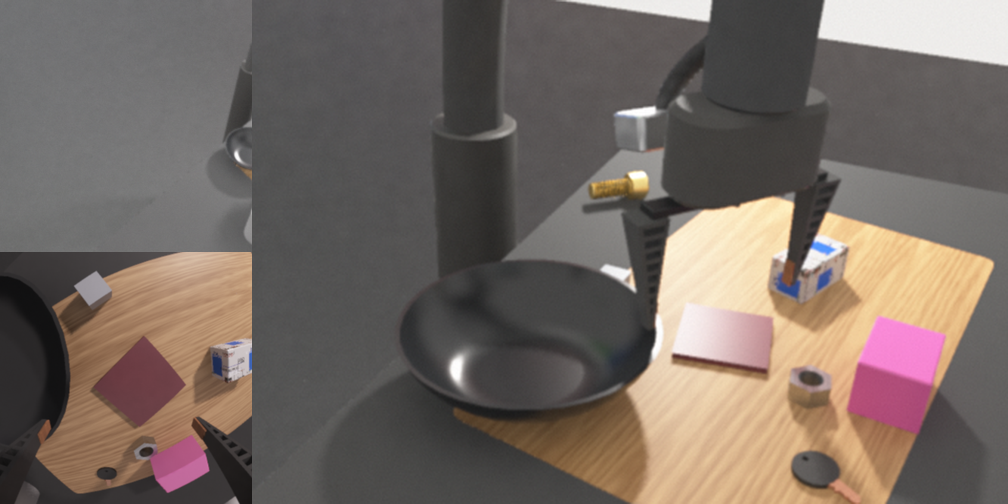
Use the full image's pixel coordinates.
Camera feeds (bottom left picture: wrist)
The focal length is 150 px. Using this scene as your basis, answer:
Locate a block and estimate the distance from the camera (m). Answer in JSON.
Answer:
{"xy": [179, 464], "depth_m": 0.139}

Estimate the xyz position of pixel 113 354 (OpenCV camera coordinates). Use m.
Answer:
(-0.011, -0.021, 0.130)

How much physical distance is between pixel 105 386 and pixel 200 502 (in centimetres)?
40.0

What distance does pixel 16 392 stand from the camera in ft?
0.413

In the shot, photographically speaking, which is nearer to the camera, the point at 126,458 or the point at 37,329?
the point at 37,329

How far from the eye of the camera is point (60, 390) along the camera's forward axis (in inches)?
4.18

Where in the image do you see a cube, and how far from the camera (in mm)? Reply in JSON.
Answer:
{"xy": [94, 290], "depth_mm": 94}

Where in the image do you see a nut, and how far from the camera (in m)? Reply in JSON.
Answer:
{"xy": [147, 451], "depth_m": 0.161}

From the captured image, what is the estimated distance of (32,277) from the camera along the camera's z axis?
0.099 m

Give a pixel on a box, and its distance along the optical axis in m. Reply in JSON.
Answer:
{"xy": [235, 359], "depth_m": 0.114}

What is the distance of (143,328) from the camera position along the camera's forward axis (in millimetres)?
127

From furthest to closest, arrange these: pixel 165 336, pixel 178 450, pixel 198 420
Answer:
1. pixel 178 450
2. pixel 165 336
3. pixel 198 420

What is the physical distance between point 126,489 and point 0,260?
1.649 meters

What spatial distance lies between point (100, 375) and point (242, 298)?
196 mm

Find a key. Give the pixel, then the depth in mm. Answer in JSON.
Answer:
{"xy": [107, 474], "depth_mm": 170}

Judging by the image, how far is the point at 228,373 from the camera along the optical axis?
0.385ft

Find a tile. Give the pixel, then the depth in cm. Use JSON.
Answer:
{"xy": [140, 382], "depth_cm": 13.6}

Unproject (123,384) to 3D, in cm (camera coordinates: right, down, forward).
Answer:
(-0.3, 0.6, 13.4)

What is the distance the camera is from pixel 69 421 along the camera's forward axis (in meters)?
0.146

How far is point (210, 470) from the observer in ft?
0.673

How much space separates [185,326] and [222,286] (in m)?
0.076

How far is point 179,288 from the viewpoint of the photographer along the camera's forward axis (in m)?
0.118
